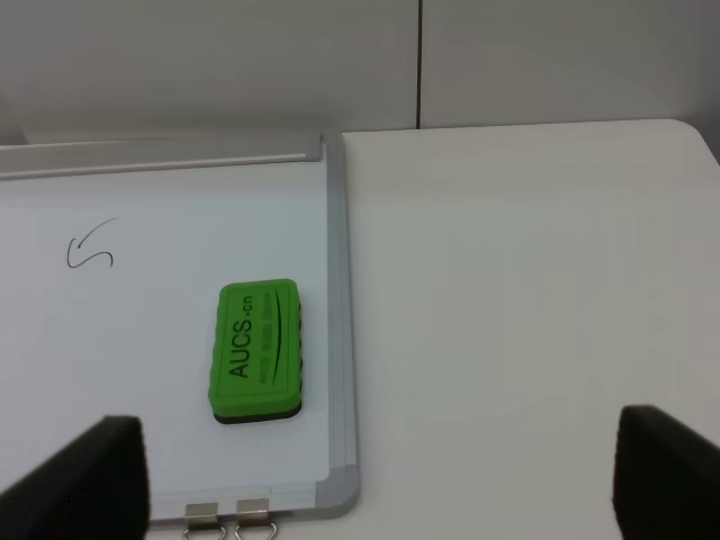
gripper aperture needed for the eraser?
Around 5.7 centimeters, I'd say.
How far apart are the eraser @ (255, 350) and the whiteboard @ (111, 359) in real space, point to point?
Somewhere around 11.1 centimeters.
For this image, determine the depth of the whiteboard.
About 48.6 centimeters from the camera.
